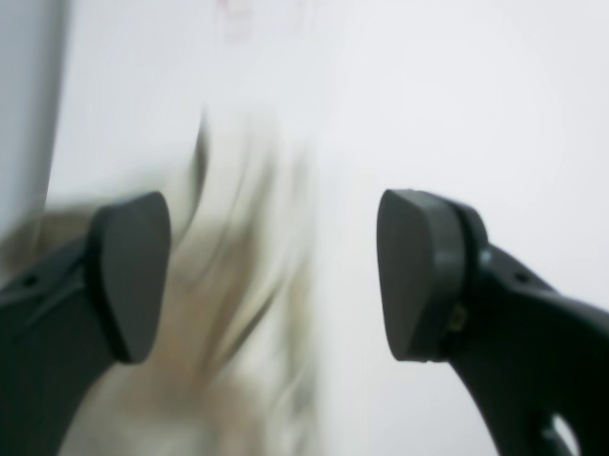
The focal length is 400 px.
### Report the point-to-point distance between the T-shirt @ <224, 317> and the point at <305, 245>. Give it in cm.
about 6.8 cm

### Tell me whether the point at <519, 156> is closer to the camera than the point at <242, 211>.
yes

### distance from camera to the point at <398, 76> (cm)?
about 25.9 cm

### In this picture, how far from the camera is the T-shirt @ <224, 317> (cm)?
about 24.9 cm

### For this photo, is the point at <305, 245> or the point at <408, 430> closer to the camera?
the point at <408, 430>

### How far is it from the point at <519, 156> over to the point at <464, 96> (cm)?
about 4.9 cm

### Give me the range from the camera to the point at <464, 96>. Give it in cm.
about 24.1 cm

